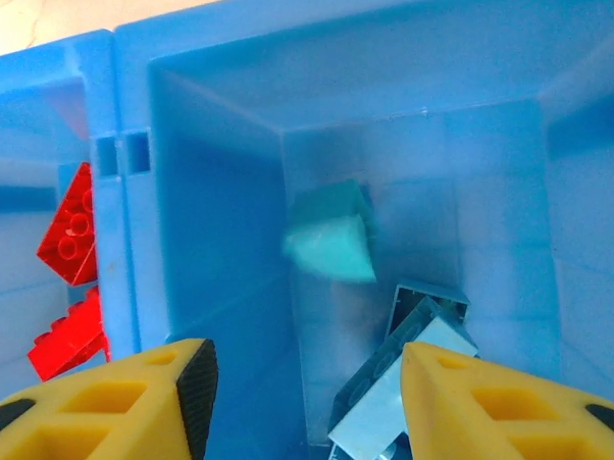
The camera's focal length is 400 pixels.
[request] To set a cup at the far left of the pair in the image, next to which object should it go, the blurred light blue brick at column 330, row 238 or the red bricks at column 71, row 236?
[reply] the red bricks
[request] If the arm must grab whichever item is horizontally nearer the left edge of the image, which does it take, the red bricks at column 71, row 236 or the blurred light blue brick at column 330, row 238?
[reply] the red bricks
